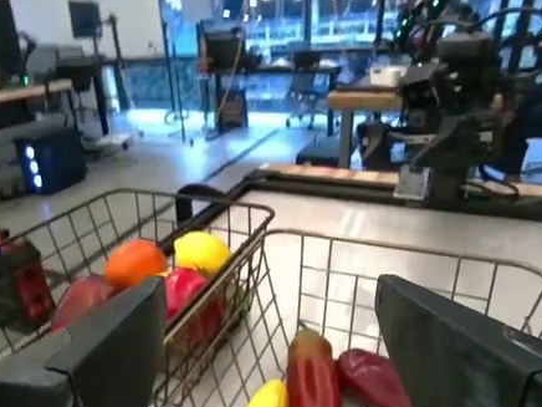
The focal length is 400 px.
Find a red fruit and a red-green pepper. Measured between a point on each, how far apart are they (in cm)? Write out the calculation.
Red fruit: at (90, 290), depth ≈ 40.5 cm
Red-green pepper: at (311, 377), depth ≈ 32.8 cm
Gap in the image plane ≈ 21.6 cm
Depth gap = 40.5 - 32.8 = 7.7 cm
Total distance = √(gap in the image plane² + depth gap²) = √(21.6² + 7.7²) = 22.9 cm
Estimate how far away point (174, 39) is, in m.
4.954
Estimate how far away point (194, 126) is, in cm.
525.3
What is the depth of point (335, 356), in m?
0.408
